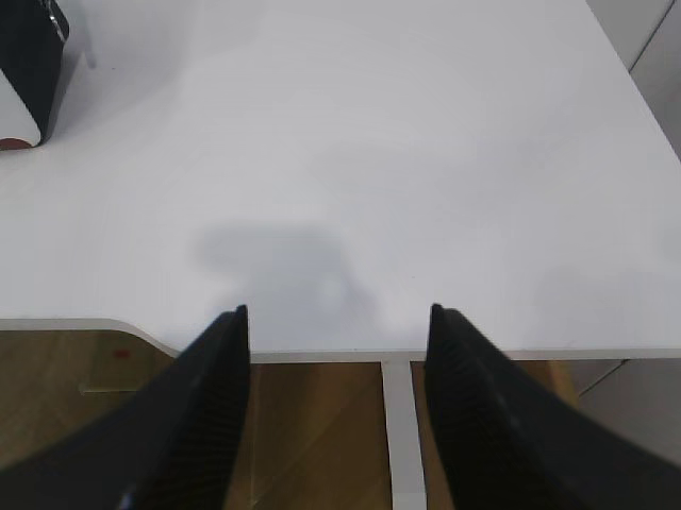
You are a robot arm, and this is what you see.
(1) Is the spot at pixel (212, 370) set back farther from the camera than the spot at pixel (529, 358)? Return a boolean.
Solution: false
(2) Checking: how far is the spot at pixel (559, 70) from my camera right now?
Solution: approx. 51.5 cm
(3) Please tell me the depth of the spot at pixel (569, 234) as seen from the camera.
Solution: approx. 39.4 cm
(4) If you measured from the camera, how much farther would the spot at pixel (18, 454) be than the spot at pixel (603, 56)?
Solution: approx. 50.2 cm
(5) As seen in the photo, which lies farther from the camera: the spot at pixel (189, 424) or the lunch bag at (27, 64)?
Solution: the lunch bag at (27, 64)
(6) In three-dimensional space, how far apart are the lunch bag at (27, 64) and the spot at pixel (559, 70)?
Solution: approx. 46.0 cm
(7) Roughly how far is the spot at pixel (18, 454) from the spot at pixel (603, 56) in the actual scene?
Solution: approx. 120.4 cm
